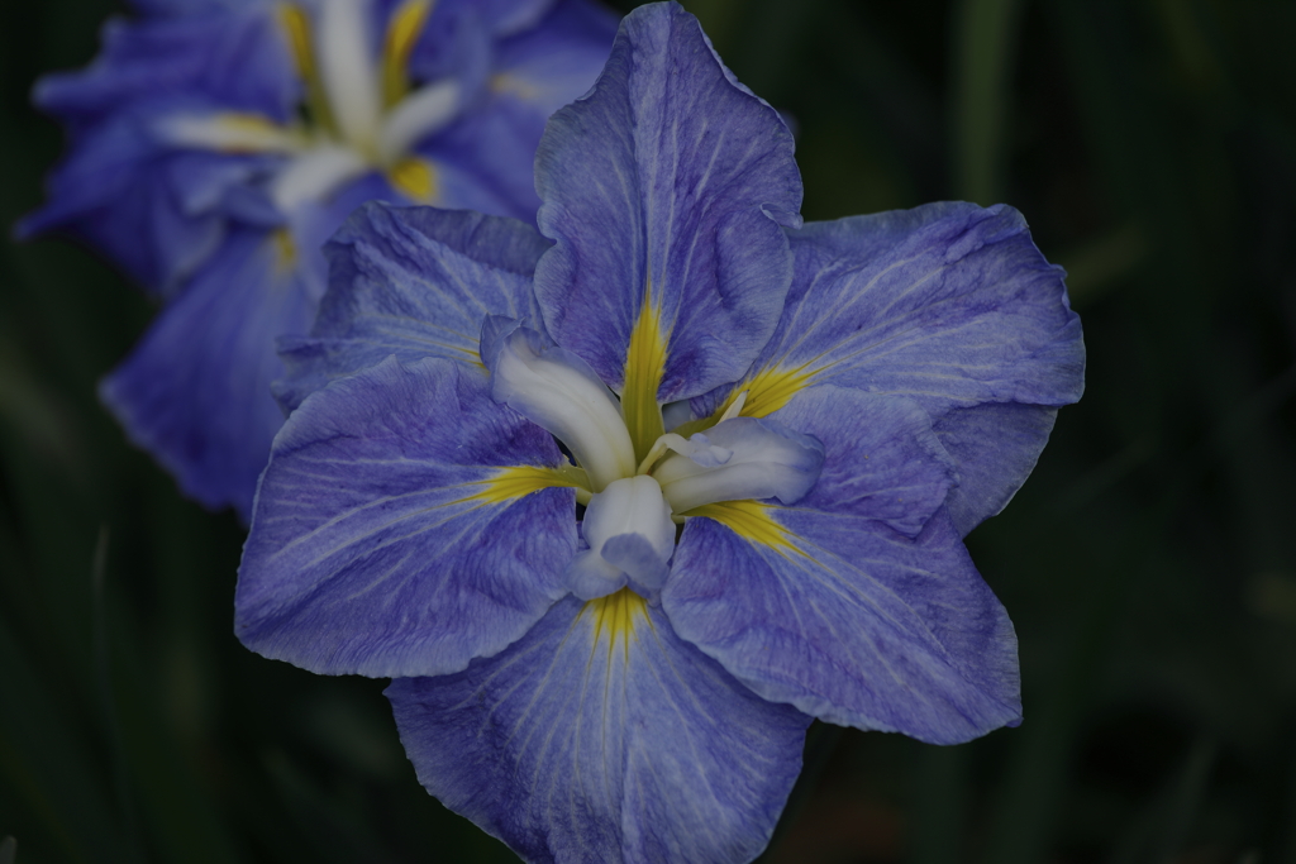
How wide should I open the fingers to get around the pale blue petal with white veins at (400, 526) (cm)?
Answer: Just about 5 cm.
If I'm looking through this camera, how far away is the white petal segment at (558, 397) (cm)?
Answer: Roughly 29 cm from the viewpoint.
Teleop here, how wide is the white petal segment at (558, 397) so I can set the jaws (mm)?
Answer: Just about 14 mm.
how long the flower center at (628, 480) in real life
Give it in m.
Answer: Estimated 0.06 m.
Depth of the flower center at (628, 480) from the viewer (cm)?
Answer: Maybe 30 cm.
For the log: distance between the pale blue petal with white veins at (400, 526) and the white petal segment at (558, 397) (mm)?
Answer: That's roughly 35 mm.
